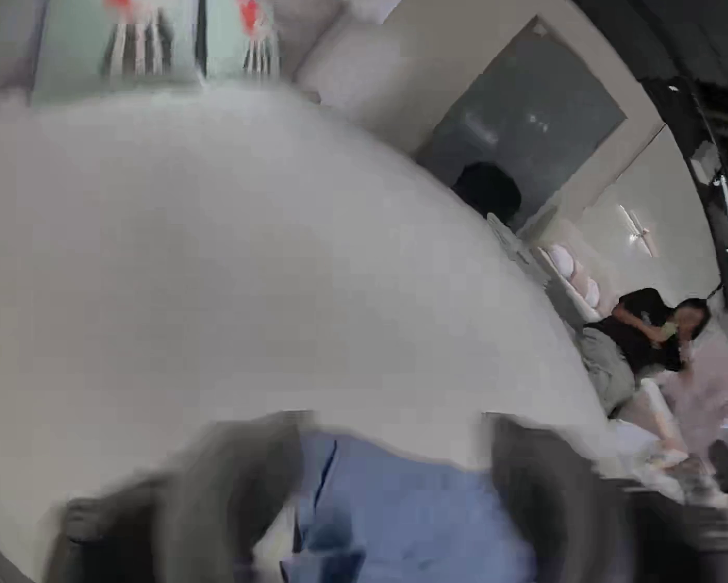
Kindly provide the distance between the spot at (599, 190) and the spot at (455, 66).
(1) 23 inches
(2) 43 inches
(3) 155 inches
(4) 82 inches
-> (4)
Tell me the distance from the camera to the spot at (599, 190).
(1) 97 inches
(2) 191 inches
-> (1)
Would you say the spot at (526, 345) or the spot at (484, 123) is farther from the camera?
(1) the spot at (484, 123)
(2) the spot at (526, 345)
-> (1)
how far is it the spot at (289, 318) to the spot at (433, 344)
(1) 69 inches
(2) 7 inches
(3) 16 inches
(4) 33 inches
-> (2)
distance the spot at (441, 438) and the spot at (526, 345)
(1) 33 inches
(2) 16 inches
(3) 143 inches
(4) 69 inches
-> (2)
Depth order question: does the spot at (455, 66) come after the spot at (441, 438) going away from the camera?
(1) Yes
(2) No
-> (1)
